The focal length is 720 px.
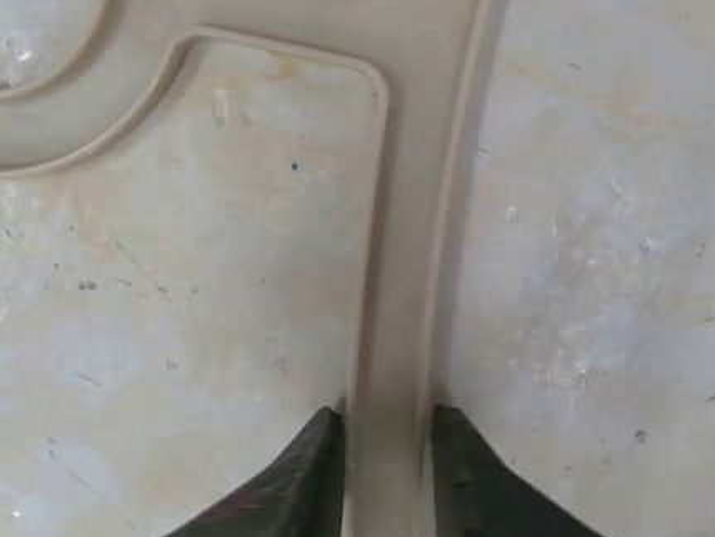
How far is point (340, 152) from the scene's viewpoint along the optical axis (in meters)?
0.140

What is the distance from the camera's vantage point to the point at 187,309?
0.484ft

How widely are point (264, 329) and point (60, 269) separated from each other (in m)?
0.042

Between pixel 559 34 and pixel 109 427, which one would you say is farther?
pixel 109 427

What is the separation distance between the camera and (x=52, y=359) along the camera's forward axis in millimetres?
151

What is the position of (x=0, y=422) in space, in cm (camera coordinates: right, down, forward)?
(-7.5, 3.3, 15.5)

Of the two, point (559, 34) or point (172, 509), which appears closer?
point (559, 34)

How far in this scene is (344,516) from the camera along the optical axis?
0.502 feet

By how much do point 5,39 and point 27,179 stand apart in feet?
0.083

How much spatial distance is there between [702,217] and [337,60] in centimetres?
7.6

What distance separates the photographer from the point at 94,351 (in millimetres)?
151

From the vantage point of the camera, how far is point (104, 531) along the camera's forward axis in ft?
0.519

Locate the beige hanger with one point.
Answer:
(392, 250)

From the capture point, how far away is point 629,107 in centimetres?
13.4

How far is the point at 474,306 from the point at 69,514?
99mm

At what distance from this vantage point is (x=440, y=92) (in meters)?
0.137

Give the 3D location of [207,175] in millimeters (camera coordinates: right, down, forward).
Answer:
(-28, -17, 142)
